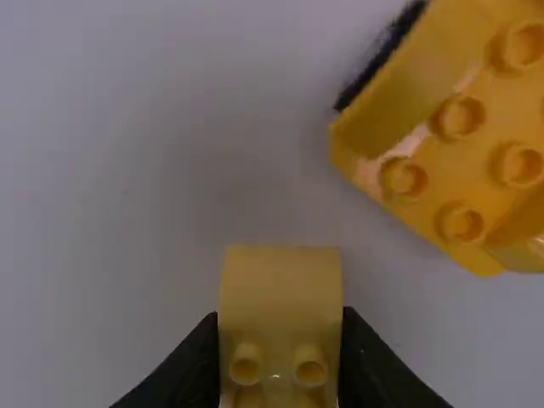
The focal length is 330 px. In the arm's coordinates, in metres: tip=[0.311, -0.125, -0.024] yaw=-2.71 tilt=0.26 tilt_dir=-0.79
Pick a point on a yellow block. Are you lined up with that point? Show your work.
Yellow block: at (280, 293)
Spot straight below the gripper: (280, 327)
Gap right in the picture ≈ 0.001 m
Gap up in the picture ≈ 0.016 m
Picture right, in the arm's axes = (cos(yaw), sin(yaw)) = (cos(-2.71), sin(-2.71)) = (-0.908, -0.418)
Picture up, in the arm's axes = (-sin(yaw), cos(yaw)) = (0.418, -0.908)
Move = gap right × picture right + gap up × picture up = 0.001 × (-0.908, -0.418) + 0.016 × (0.418, -0.908) = (0.006, -0.015) m
Goal = tip + move = (0.311, -0.125) + (0.006, -0.015) = (0.317, -0.140) m
Length of the move = √(0.006² + (-0.015)²) = 0.016 m
Lined up (within 0.02 m)? 0.016 < 0.02, so yes
